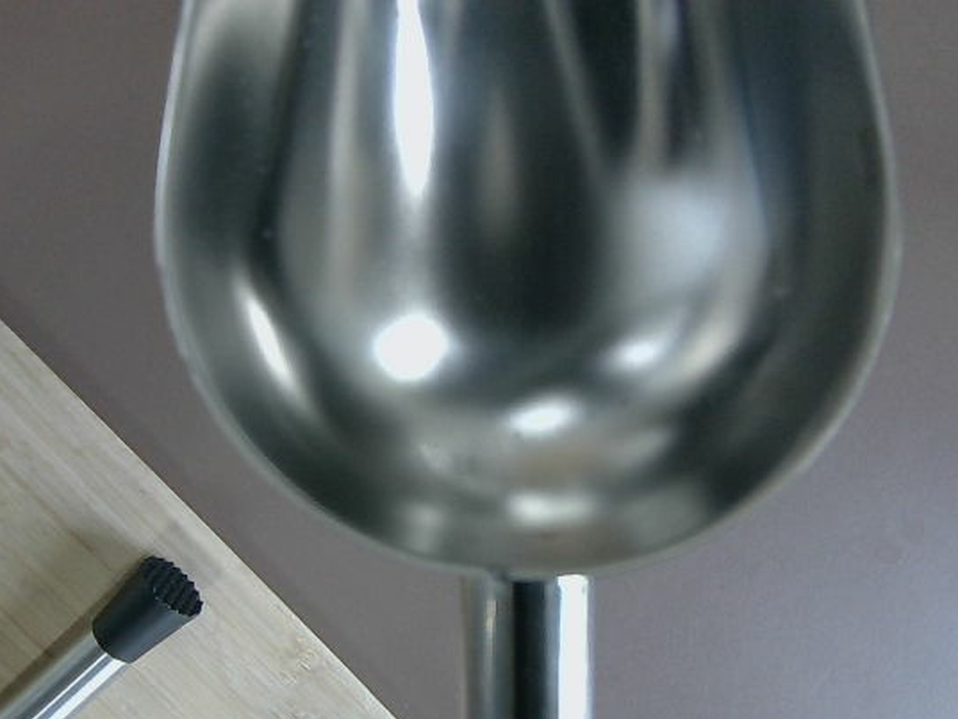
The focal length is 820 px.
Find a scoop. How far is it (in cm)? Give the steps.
Location: (528, 280)
Opposite edges: (227, 428), (832, 428)
Apparent size = 832 − 227 = 605 px
True size ≈ 9.2 cm
Depth = focal length × true size / apparent size = 820 × 9.2 / 605 = 12.5 cm
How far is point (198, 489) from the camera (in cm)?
37.0
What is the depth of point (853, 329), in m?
0.146
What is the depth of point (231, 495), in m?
0.371
